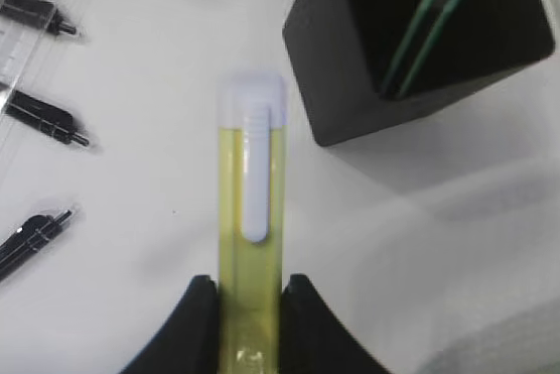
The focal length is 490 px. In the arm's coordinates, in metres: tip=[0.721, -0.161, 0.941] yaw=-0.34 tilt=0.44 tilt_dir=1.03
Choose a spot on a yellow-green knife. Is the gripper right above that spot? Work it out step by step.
Yellow-green knife: pixel (250, 196)
Where the gripper would land: (247, 290)
Gap right in the image ≈ -0.001 m
Gap up in the image ≈ 0.023 m
Image right, in the arm's axes = (cos(yaw), sin(yaw)) = (cos(-0.34), sin(-0.34)) = (0.943, -0.333)
Image up, in the arm's axes = (-sin(yaw), cos(yaw)) = (0.333, 0.943)
Move = gap right × image right + gap up × image up = -0.001 × (0.943, -0.333) + 0.023 × (0.333, 0.943) = (0.007, 0.022) m
Goal = tip + move = (0.721, -0.161) + (0.007, 0.022) = (0.728, -0.139) m
Distance to move = √(0.007² + 0.022²) = 0.023 m
Lined up (within 0.02 m)? 0.023 ≥ 0.02, so no
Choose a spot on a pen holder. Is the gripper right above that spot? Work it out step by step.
Pen holder: pixel (351, 76)
Where the gripper would land: (247, 290)
Gap right in the image ≈ 0.051 m
Gap up in the image ≈ 0.070 m
Image right, in the arm's axes = (cos(yaw), sin(yaw)) = (cos(-0.34), sin(-0.34)) = (0.943, -0.333)
Image up, in the arm's axes = (-sin(yaw), cos(yaw)) = (0.333, 0.943)
Move = gap right × image right + gap up × image up = 0.051 × (0.943, -0.333) + 0.070 × (0.333, 0.943) = (0.071, 0.049) m
Goal = tip + move = (0.721, -0.161) + (0.071, 0.049) = (0.792, -0.112) m
Distance to move = √(0.071² + 0.049²) = 0.086 m
Lined up (within 0.02 m)? 0.086 ≥ 0.02, so no
